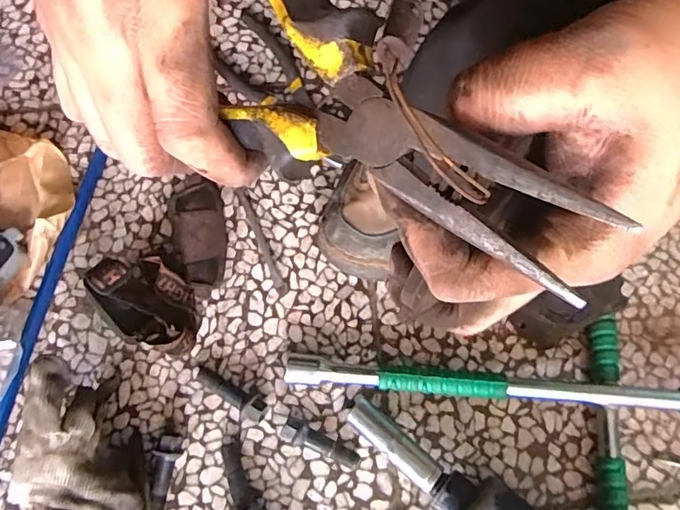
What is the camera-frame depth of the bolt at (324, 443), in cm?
39.2
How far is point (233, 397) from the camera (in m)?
0.39
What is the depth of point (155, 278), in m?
0.40
